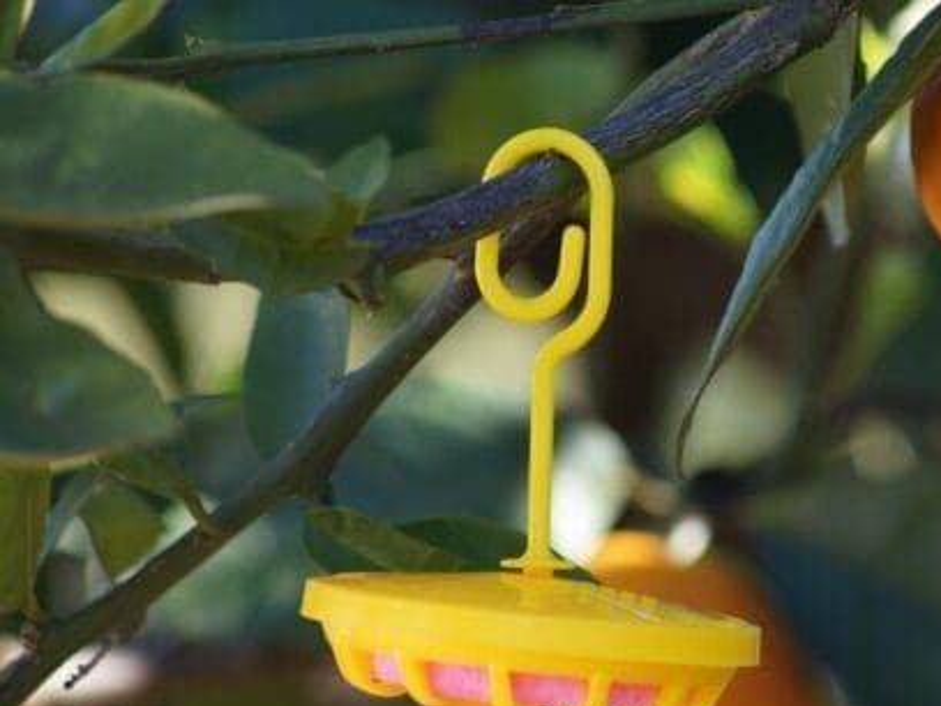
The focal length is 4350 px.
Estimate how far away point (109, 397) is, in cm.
49.4
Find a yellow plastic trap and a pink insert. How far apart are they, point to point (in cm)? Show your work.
Yellow plastic trap: pixel (533, 603), depth ≈ 54.5 cm
Pink insert: pixel (520, 686), depth ≈ 54.9 cm
Offset in the image plane ≈ 1.1 cm
Depth offset = 54.9 − 54.5 = 0.4 cm
Total distance = √(offset in the image plane² + depth offset²) = √(1.1² + 0.4²) = 1.2 cm
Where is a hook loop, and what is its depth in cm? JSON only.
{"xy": [554, 303], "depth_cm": 57.4}
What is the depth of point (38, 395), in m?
0.496
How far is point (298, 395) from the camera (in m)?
0.657
